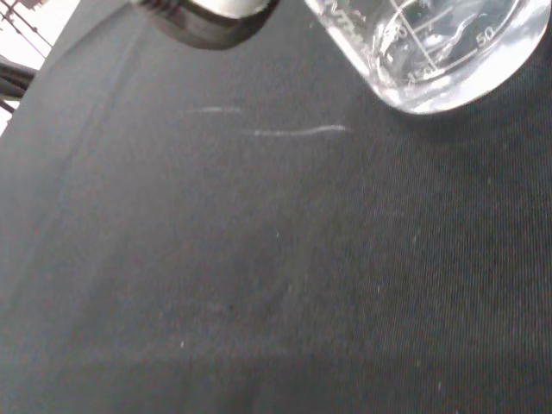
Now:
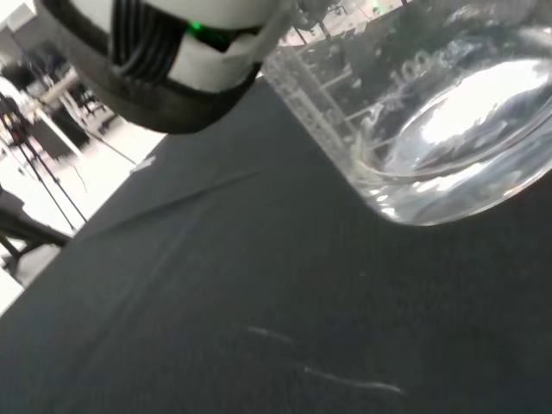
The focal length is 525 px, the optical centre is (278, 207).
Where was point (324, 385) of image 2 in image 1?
[273, 142]
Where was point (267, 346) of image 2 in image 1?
[220, 121]
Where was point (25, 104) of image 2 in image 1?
out of view
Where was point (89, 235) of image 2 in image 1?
[53, 63]
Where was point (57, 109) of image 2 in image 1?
out of view
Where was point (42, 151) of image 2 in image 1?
[17, 3]
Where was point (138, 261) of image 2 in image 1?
[98, 74]
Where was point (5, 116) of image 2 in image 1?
out of view
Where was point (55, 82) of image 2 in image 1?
out of view
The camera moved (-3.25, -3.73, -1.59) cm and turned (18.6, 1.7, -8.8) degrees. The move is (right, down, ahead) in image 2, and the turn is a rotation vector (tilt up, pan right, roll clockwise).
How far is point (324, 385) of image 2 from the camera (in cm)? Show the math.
Match in image 1: (273, 142)
Lens distortion: small
With the camera's turn undone = (273, 142) rotated by (-18.6, -1.7, 8.8) degrees = (254, 312)
Shift in y = 312 - 385 = -73 px
Pixels from centre = 312 - 207 = 105 px
Depth = (focal length * move down - pixels from centre * move ahead) / shift = (525 * (-3.73) - 105 * (-1.59)) / (-73) = (-1958.25 - (-166.95)) / (-73) = -1791.3 / (-73) = 24.5 cm
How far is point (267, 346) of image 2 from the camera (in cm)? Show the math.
Match in image 1: (220, 121)
Lens distortion: small
With the camera's turn undone = (220, 121) rotated by (-18.6, -1.7, 8.8) degrees = (205, 283)
Shift in y = 283 - 346 = -63 px
Pixels from centre = 283 - 207 = 76 px
Depth = (focal length * move down - pixels from centre * move ahead) / shift = (525 * (-3.73) - 76 * (-1.59)) / (-63) = (-1958.25 - (-120.84)) / (-63) = -1837.41 / (-63) = 29.2 cm
